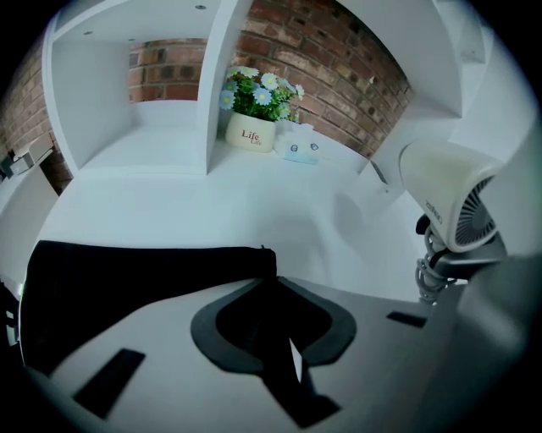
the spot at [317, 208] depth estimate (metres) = 0.234
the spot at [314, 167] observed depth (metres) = 0.358
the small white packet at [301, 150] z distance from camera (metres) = 0.323
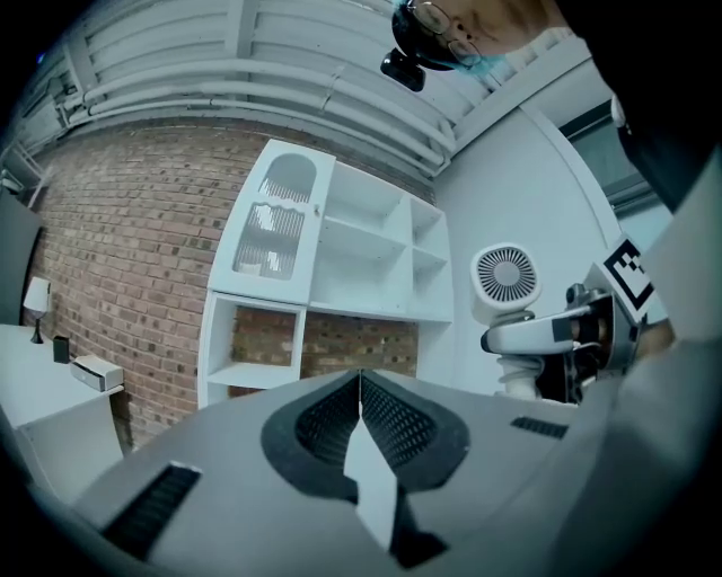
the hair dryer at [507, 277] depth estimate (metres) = 0.139
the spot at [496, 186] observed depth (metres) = 0.905
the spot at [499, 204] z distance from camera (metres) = 0.898
